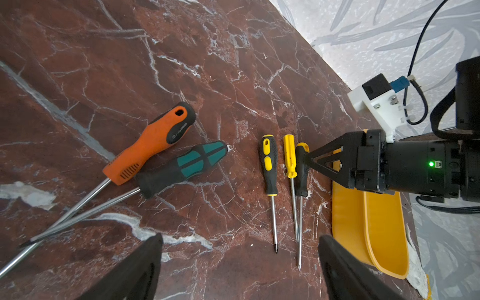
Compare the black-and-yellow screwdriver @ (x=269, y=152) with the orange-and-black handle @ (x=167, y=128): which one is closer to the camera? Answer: orange-and-black handle
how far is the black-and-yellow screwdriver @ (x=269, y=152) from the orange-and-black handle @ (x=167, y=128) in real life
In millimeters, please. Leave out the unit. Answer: 140
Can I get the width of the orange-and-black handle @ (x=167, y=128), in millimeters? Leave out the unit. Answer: 23
